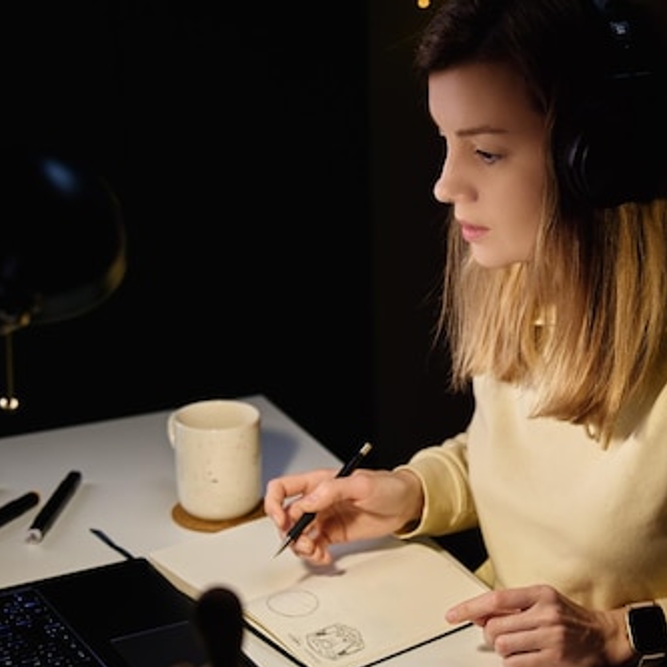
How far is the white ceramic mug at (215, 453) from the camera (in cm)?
143.6
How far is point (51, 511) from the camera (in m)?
1.445
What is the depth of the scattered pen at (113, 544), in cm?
138.8
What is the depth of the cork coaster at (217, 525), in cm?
145.2
